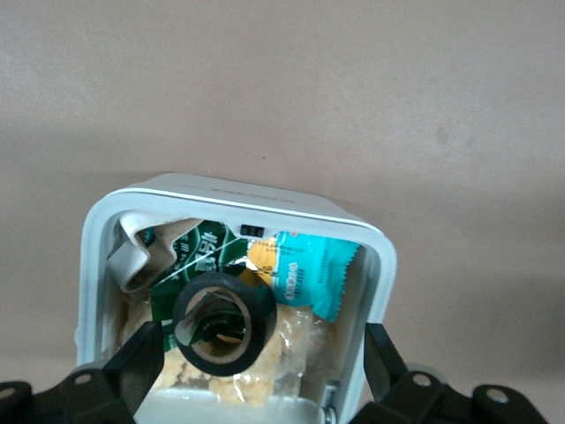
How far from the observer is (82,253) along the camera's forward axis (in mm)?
154

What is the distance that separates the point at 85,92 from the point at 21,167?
0.244ft

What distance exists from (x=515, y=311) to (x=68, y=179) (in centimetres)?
41.4

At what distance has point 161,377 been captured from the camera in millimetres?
186

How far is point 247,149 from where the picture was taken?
26.9 cm

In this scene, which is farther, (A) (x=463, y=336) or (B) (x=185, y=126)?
(A) (x=463, y=336)

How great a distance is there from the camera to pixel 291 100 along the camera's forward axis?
0.868ft

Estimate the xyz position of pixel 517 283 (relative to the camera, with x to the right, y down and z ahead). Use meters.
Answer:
(0.222, 0.064, 0.324)

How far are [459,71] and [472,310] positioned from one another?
21.7 cm

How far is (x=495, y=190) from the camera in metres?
0.300

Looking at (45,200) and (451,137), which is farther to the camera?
(451,137)

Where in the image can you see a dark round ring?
[222,322]

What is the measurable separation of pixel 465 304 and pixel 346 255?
21.2 cm

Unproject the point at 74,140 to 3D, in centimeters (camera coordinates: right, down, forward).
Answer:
(-15.7, -5.6, 25.3)

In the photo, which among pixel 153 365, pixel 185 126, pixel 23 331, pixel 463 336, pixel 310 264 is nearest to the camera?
pixel 153 365

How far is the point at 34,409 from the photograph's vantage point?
3.93 inches

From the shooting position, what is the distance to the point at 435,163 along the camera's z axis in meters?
0.289

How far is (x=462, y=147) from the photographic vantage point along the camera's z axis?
0.288 m
